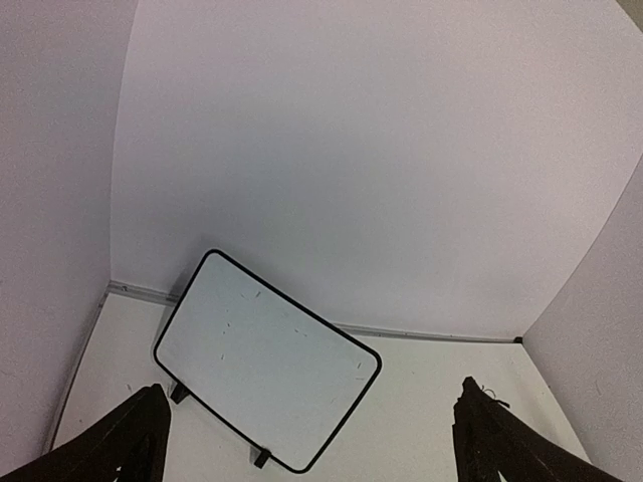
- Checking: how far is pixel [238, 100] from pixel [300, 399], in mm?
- That's roughly 438 millimeters.
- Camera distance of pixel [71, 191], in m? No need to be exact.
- Approximately 0.40 meters.
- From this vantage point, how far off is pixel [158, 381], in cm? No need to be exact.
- 48 centimeters from the camera.
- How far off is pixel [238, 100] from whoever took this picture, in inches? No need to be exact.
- 19 inches, roughly.
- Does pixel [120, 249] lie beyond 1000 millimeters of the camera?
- No.
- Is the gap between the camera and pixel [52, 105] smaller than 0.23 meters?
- No.
